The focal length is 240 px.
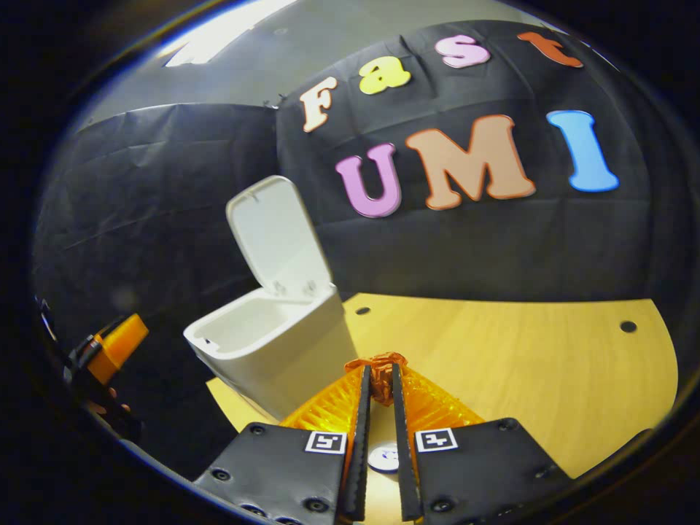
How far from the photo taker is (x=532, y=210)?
51.9cm

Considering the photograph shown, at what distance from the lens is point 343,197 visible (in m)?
0.975

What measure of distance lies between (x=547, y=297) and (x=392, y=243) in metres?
0.584

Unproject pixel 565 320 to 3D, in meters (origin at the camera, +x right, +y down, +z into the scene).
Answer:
(0.542, 0.151, 0.405)

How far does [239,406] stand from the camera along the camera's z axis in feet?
1.456

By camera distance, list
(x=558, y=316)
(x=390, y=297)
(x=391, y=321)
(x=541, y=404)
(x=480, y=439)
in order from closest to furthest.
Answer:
1. (x=480, y=439)
2. (x=541, y=404)
3. (x=558, y=316)
4. (x=391, y=321)
5. (x=390, y=297)

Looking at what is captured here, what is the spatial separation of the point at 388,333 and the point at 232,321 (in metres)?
0.424

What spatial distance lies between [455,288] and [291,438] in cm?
79.1

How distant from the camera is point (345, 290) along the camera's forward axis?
3.641 ft

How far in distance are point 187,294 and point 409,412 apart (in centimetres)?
131.0

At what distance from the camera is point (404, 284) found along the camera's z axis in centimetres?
88.7

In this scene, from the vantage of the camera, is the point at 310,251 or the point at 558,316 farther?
the point at 558,316

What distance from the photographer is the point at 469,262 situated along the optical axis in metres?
0.697

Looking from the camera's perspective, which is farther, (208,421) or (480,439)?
(208,421)

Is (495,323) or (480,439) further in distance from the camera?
(495,323)

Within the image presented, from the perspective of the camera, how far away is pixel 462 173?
63.2cm

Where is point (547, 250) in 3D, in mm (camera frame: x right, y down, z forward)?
(558, -58, 513)

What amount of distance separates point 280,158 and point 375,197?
2.384 ft

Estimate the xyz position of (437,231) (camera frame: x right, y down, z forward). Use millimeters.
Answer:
(283, -121, 745)

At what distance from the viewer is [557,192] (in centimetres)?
45.1

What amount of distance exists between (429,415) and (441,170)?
768 millimetres

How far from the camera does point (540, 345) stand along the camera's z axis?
0.369 metres

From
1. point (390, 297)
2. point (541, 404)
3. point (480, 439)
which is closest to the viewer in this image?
point (480, 439)
